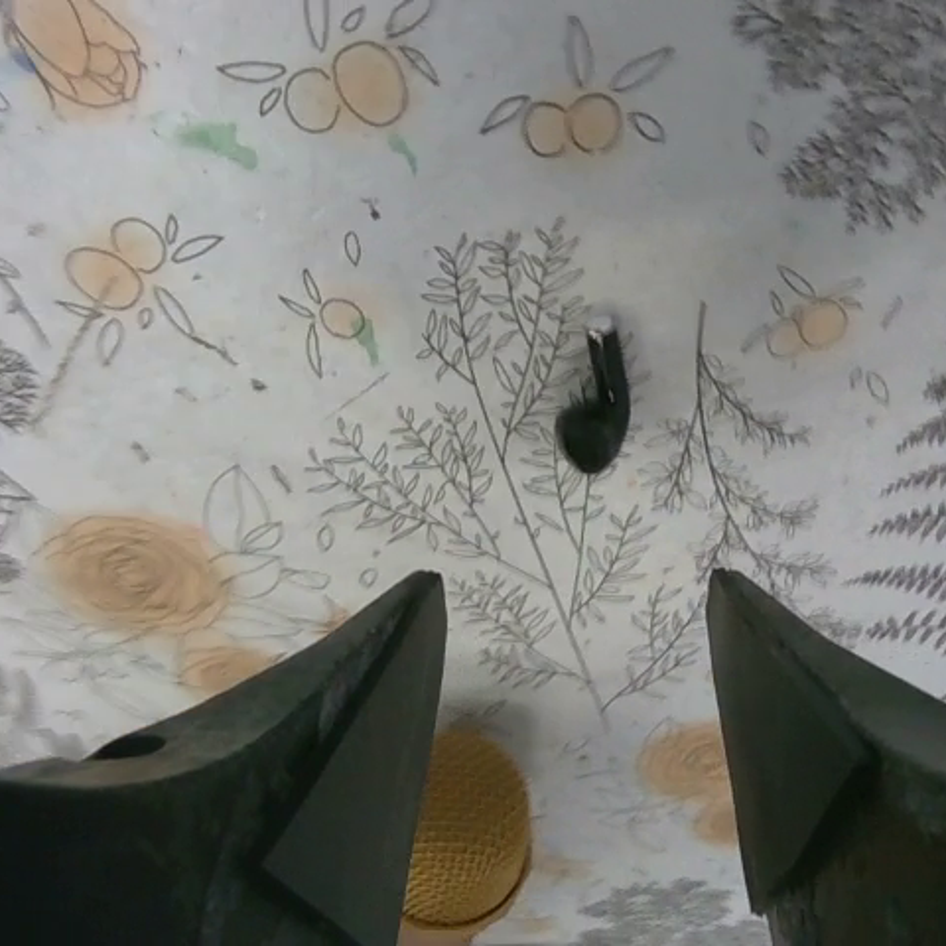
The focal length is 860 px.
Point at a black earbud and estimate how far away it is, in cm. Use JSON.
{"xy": [592, 424], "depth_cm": 17.4}
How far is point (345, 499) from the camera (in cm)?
18.9
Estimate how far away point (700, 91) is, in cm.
14.0
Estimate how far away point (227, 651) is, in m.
0.22
